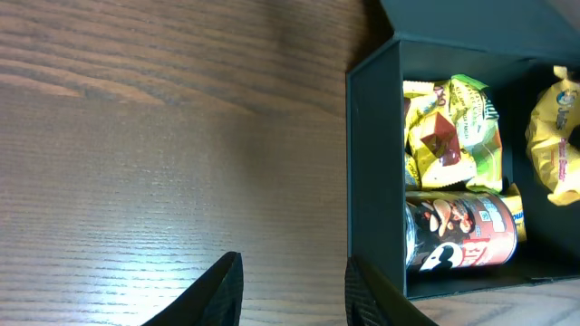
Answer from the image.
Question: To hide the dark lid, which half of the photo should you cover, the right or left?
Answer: Right.

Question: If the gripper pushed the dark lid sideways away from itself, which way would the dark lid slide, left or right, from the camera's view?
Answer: Right.

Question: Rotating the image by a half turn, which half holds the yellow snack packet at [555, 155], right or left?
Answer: Left.

